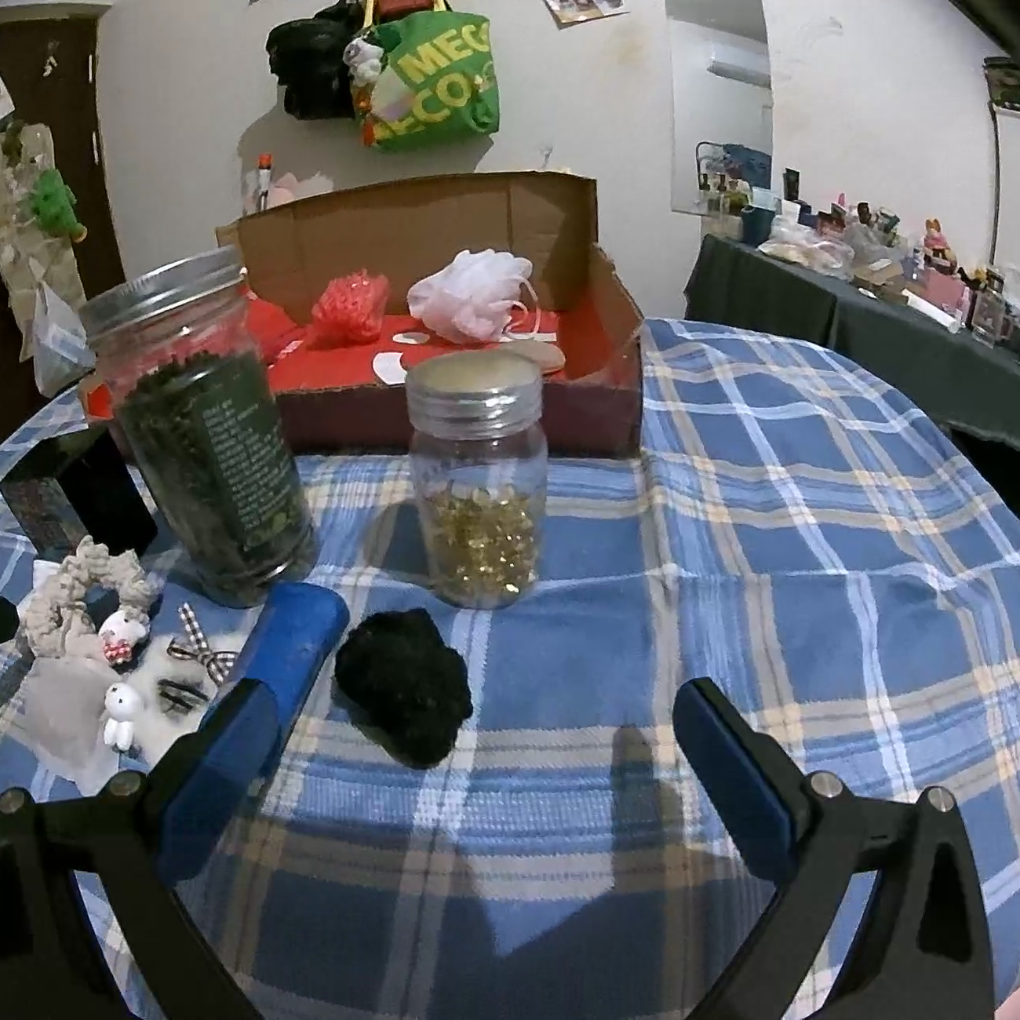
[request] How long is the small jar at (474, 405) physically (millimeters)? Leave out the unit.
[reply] 85
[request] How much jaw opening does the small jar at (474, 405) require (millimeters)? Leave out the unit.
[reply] 41
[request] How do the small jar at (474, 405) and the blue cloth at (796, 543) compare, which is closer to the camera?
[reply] small jar
